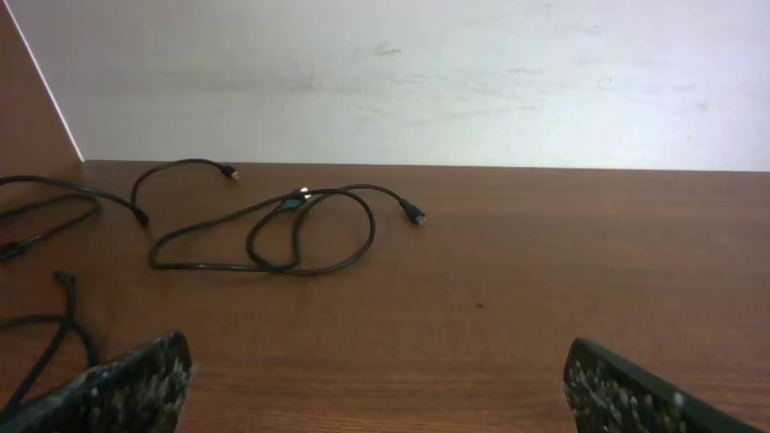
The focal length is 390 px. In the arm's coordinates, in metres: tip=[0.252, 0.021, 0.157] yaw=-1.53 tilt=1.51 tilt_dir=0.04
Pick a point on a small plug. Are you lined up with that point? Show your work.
Small plug: pixel (415, 215)
Spot straight below the gripper: below the picture
Offset right in the picture ≈ 0.031 m
Offset up in the picture ≈ 0.350 m
Picture right, in the arm's axes = (cos(yaw), sin(yaw)) = (cos(-1.53), sin(-1.53)) = (0.041, -0.999)
Picture up, in the arm's axes = (-sin(yaw), cos(yaw)) = (0.999, 0.041)
Move = offset right × picture right + offset up × picture up = 0.031 × (0.041, -0.999) + 0.350 × (0.999, 0.041) = (0.351, -0.017) m
Goal = tip + move = (0.252, 0.021) + (0.351, -0.017) = (0.603, 0.004) m
Distance to move = √(0.351² + (-0.017)²) = 0.351 m
Lined up (within 0.02 m)? 0.351 ≥ 0.02, so no
